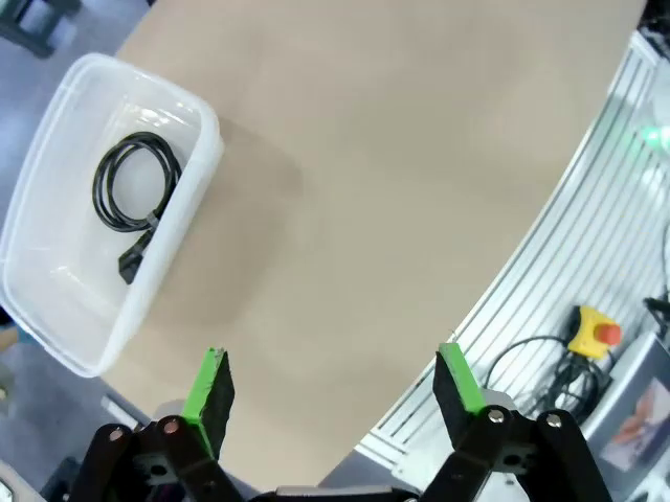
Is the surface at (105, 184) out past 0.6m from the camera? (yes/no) no
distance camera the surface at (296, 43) 0.420m from the camera.
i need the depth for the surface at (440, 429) It's about 0.636m away.
